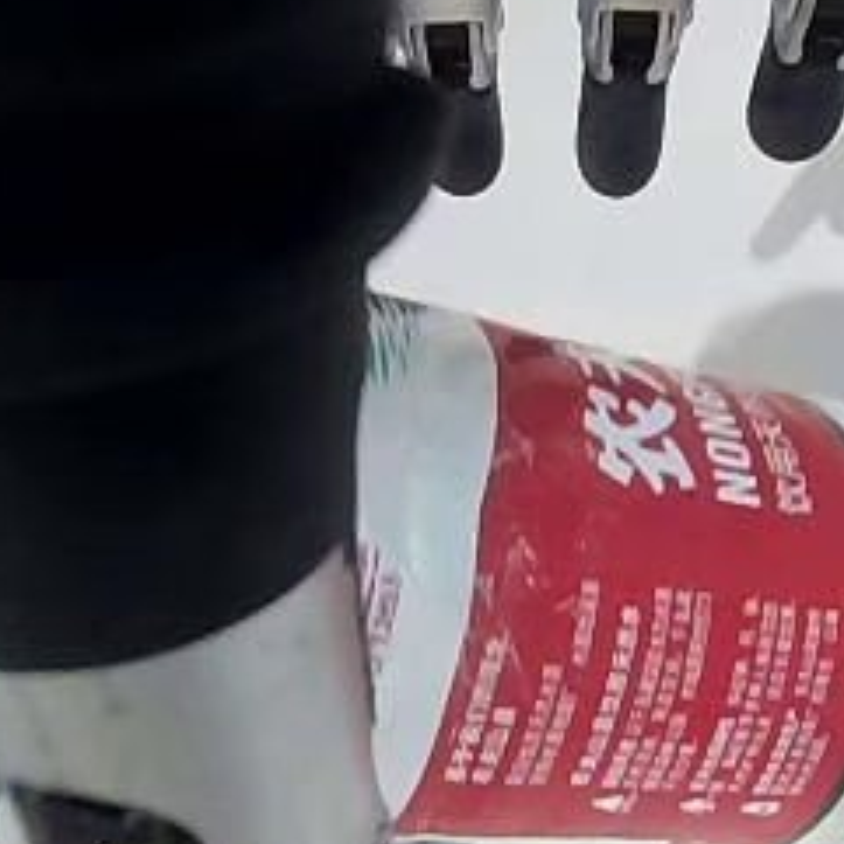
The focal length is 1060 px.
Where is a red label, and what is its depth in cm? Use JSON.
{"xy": [677, 635], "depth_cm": 10.1}
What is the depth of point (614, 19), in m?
0.13
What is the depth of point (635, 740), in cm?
10.1
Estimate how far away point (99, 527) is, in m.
0.05
